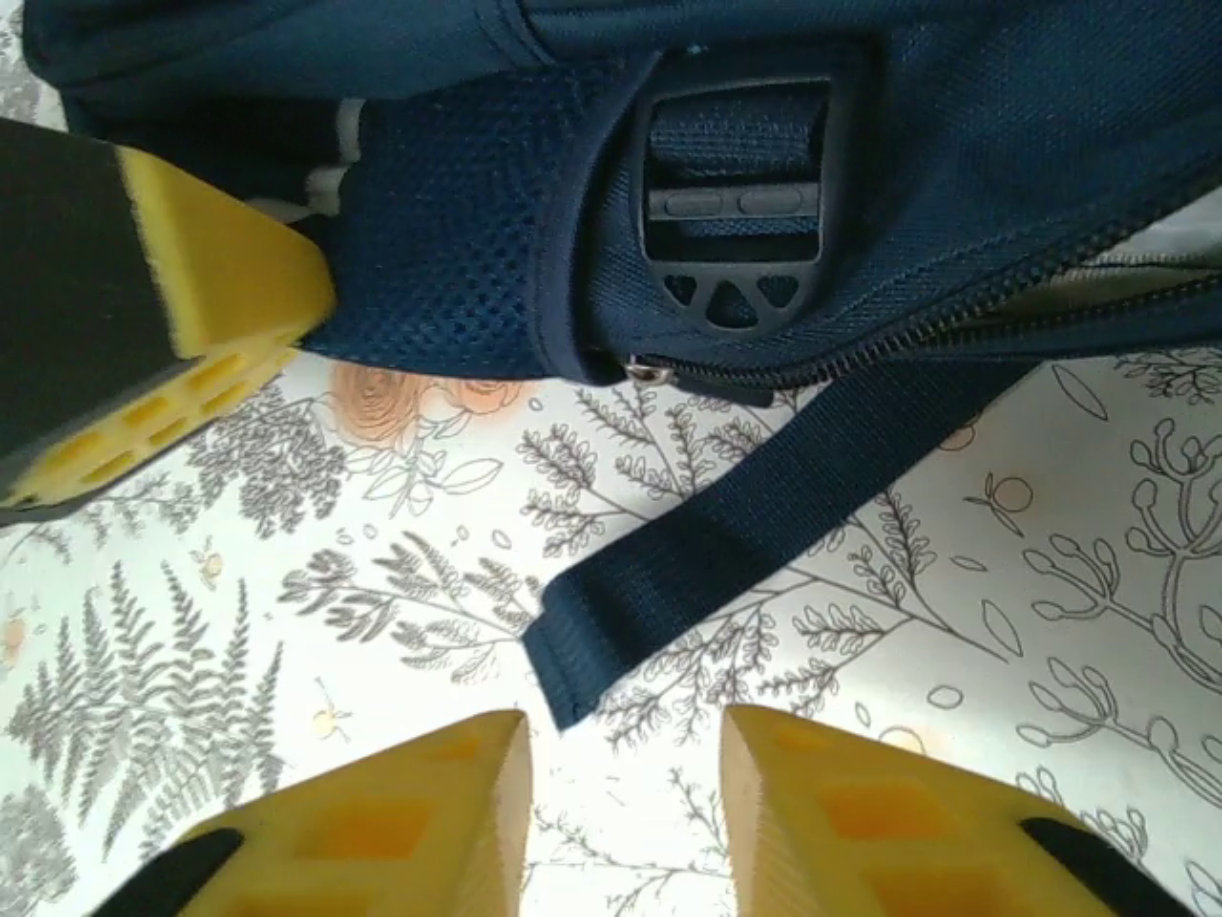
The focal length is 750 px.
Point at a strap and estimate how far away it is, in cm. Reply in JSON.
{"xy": [634, 597], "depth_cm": 16.1}
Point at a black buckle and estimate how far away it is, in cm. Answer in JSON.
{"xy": [770, 272], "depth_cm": 10.4}
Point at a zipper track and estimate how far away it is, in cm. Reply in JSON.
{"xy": [909, 333], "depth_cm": 10.3}
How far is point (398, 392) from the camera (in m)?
0.22
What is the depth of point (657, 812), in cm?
16.7
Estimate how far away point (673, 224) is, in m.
0.11
